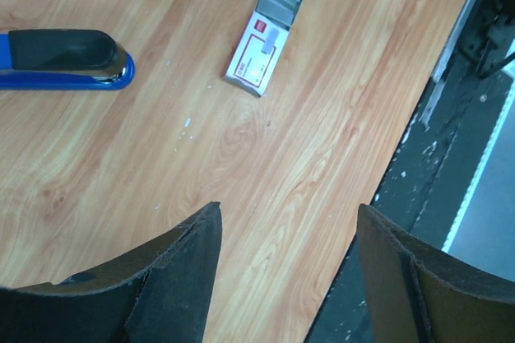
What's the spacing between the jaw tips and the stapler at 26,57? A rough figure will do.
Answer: around 209 millimeters
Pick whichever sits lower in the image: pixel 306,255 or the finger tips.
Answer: pixel 306,255
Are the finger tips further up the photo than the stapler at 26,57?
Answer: no
